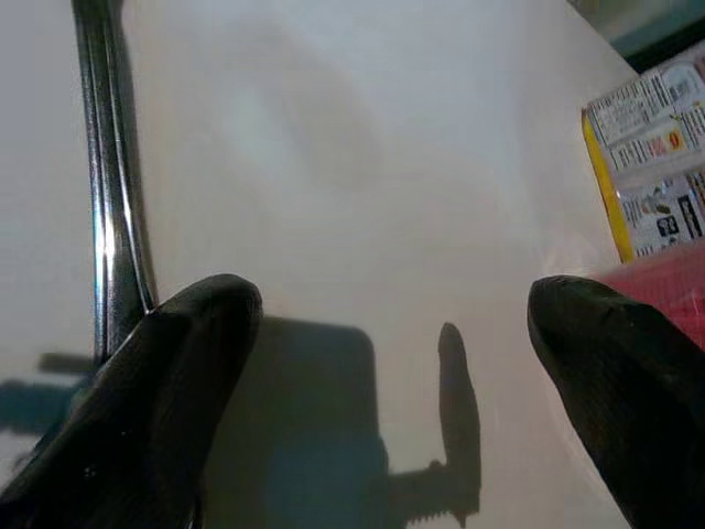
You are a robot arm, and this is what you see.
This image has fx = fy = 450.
point 47,287 observed depth: 3.4in.
point 232,130 camera range: 4.9in.
Euclidean distance point 97,197 to point 232,130: 1.7in.
viewer distance to point 142,346: 2.6in.
closer to viewer point 393,201 vs point 97,197: Point 97,197.
